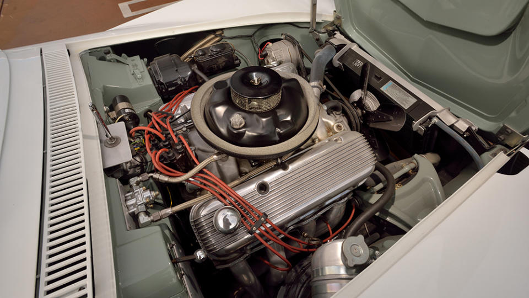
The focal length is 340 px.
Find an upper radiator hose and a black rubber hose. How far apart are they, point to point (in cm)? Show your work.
Upper radiator hose: pixel (320, 68), depth ~ 127.7 cm
Black rubber hose: pixel (376, 204), depth ~ 101.8 cm
Difference in the image plane ~ 48.8 cm
Depth difference = 127.7 - 101.8 = 25.9 cm
Distance = sqrt(difference in the image plane**2 + depth difference**2) = sqrt(48.8**2 + 25.9**2) = 55.2 cm
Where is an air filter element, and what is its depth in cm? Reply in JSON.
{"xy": [255, 113], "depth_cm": 93.1}
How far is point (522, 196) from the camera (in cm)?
87.1
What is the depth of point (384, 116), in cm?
123.1
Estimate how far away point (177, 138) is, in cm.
101.8
